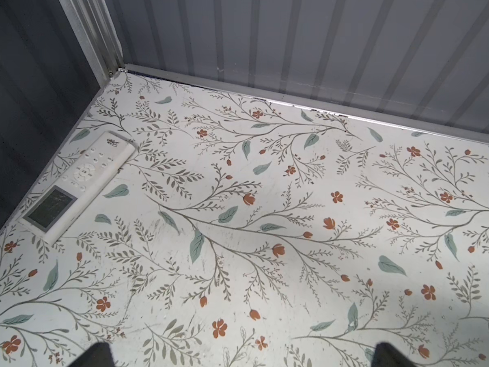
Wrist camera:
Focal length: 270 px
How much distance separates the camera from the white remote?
35.0 cm

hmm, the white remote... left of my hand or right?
Left

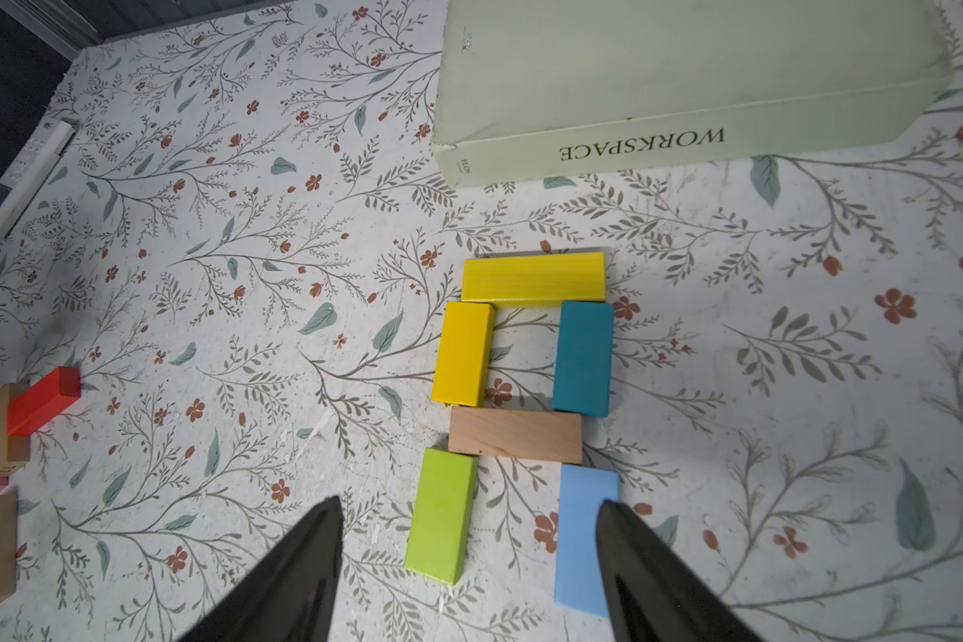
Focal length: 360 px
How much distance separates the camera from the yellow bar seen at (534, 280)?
22.8 cm

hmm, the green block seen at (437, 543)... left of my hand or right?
Left

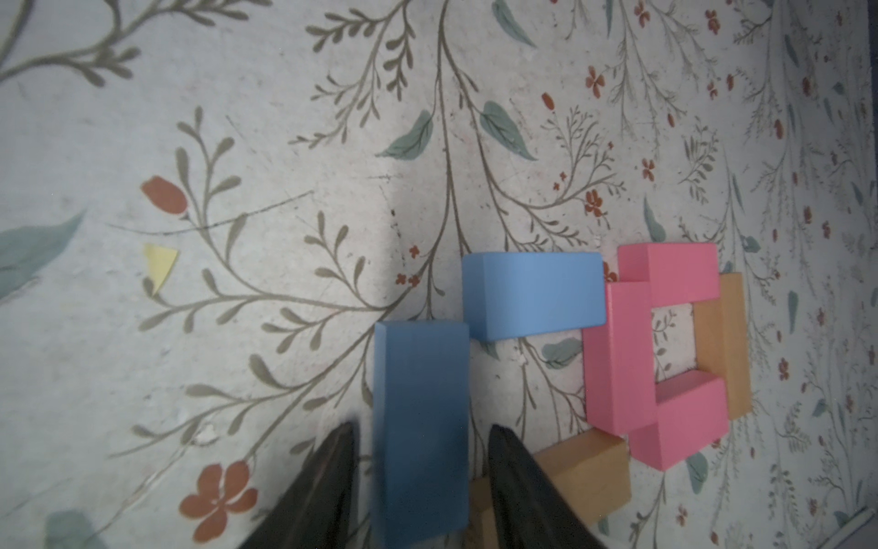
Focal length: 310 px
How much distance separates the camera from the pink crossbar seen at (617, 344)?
13.2 cm

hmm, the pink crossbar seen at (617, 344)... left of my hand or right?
Right

